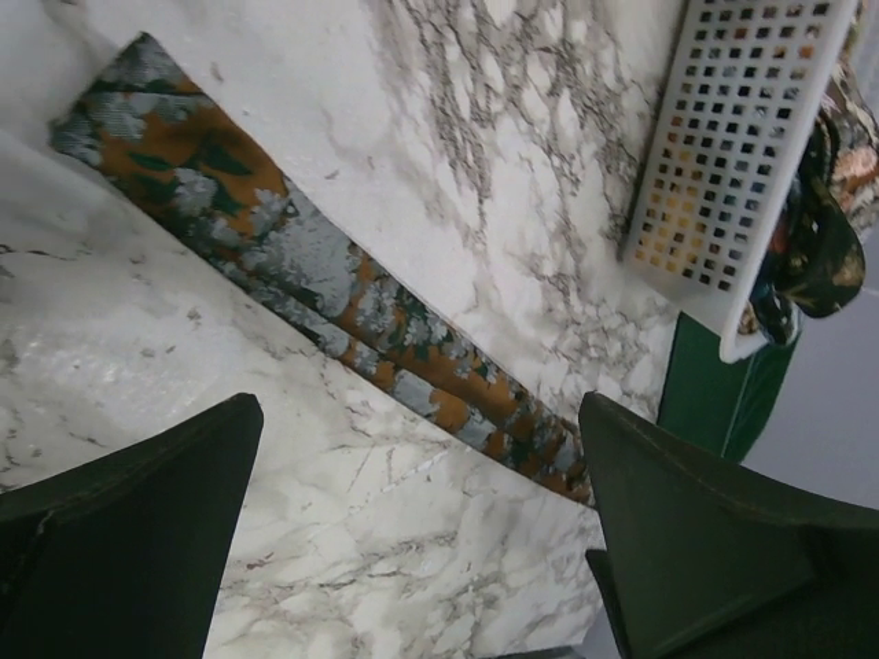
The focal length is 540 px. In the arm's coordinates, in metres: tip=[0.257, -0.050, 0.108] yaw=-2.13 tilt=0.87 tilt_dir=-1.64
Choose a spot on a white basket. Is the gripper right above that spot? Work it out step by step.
White basket: pixel (756, 61)
Going straight down, the gripper lands at: (247, 303)
Gap right in the image ≈ 0.300 m
Gap up in the image ≈ 0.079 m
Image right, in the arm's axes = (cos(yaw), sin(yaw)) = (cos(-2.13), sin(-2.13)) = (-0.531, -0.848)
Image up, in the arm's axes = (-sin(yaw), cos(yaw)) = (0.848, -0.531)
Move = gap right * image right + gap up * image up = 0.300 * (-0.531, -0.848) + 0.079 * (0.848, -0.531) = (-0.092, -0.296) m
New position = tip + move = (0.257, -0.050) + (-0.092, -0.296) = (0.165, -0.346) m
Length of the move = sqrt((-0.092)^2 + (-0.296)^2) = 0.310 m
Lined up (within 0.02 m)? 0.310 >= 0.02, so no
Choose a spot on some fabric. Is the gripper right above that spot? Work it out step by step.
Fabric: pixel (144, 126)
Going straight down, the gripper lands at: (247, 303)
Gap right in the image ≈ -0.032 m
Gap up in the image ≈ 0.071 m
Image right, in the arm's axes = (cos(yaw), sin(yaw)) = (cos(-2.13), sin(-2.13)) = (-0.531, -0.848)
Image up, in the arm's axes = (-sin(yaw), cos(yaw)) = (0.848, -0.531)
Move = gap right * image right + gap up * image up = -0.032 * (-0.531, -0.848) + 0.071 * (0.848, -0.531) = (0.077, -0.011) m
New position = tip + move = (0.257, -0.050) + (0.077, -0.011) = (0.334, -0.061) m
Length of the move = sqrt(0.077^2 + (-0.011)^2) = 0.078 m
Lined up (within 0.02 m)? 0.078 >= 0.02, so no
